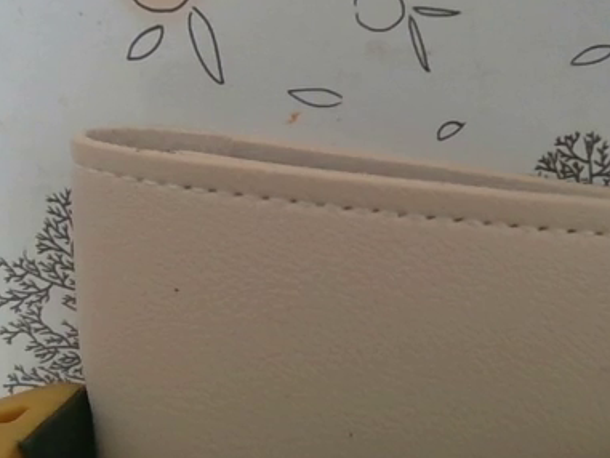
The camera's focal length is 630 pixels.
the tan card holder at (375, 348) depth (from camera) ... 3 in
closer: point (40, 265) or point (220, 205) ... point (220, 205)
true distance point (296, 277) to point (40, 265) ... 2 in
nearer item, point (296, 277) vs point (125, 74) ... point (296, 277)
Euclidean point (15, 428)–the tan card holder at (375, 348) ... 2 in
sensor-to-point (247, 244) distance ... 3 in
